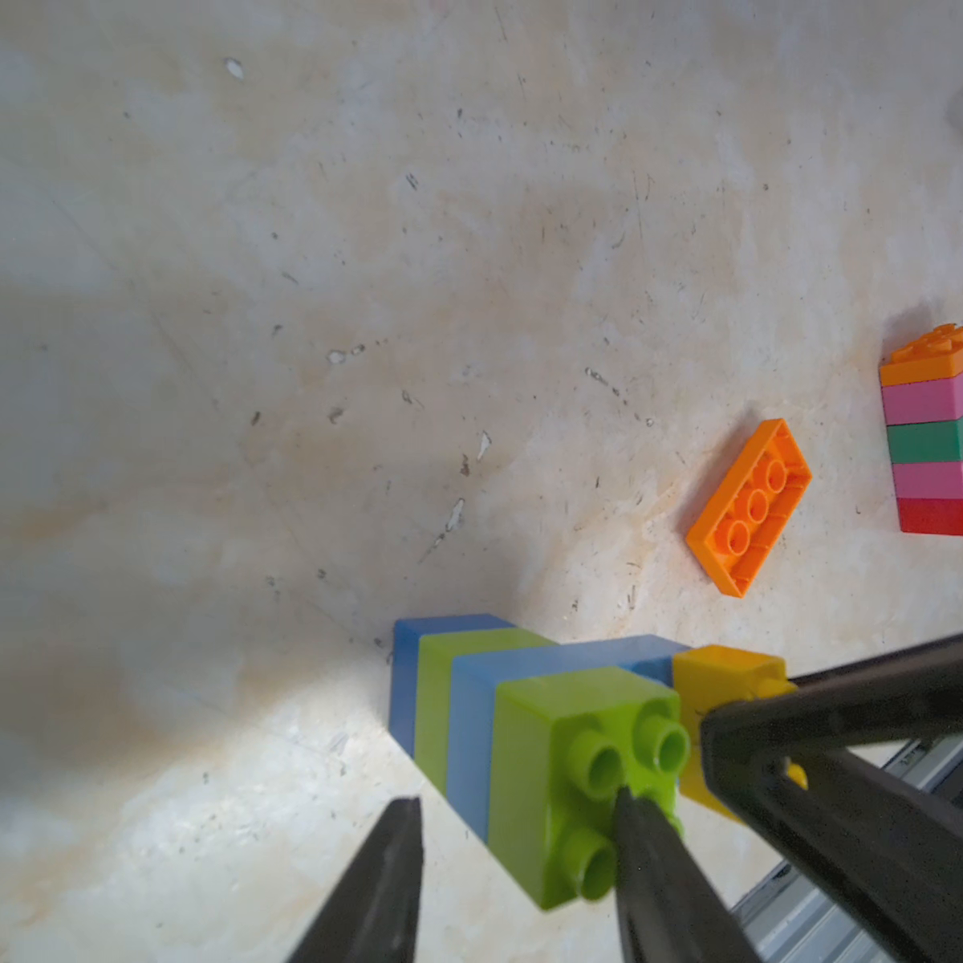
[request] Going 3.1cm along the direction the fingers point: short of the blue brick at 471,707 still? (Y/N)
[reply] N.
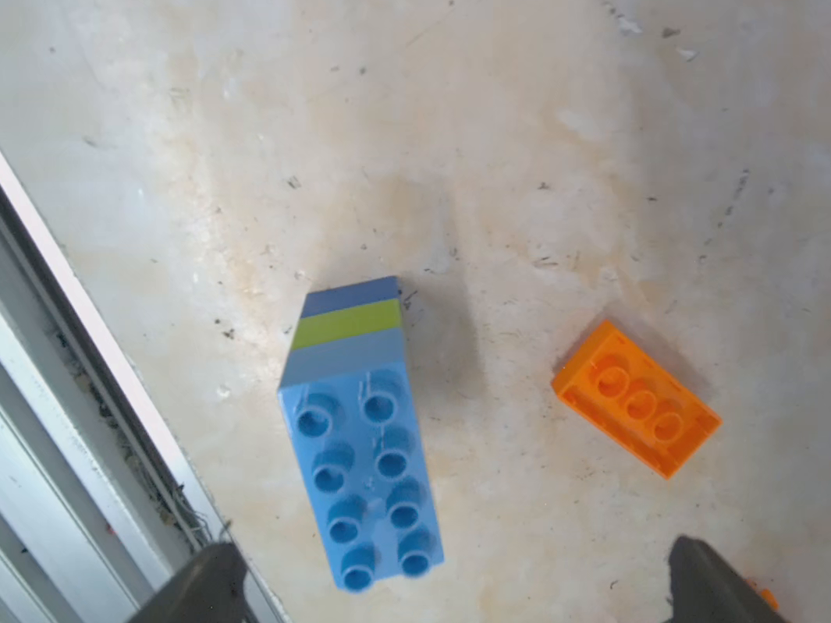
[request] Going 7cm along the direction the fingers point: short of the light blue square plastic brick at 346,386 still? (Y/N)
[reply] N.
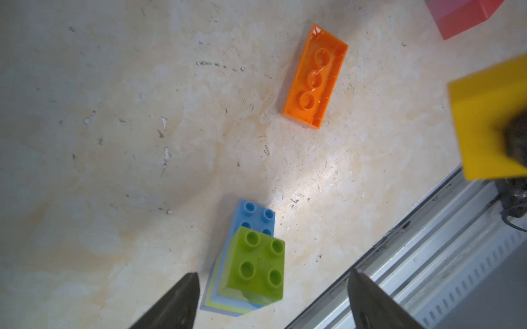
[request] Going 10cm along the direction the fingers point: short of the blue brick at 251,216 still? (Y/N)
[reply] N.
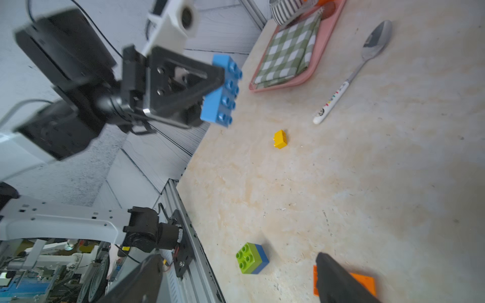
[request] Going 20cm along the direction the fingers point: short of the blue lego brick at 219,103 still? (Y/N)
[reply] N.
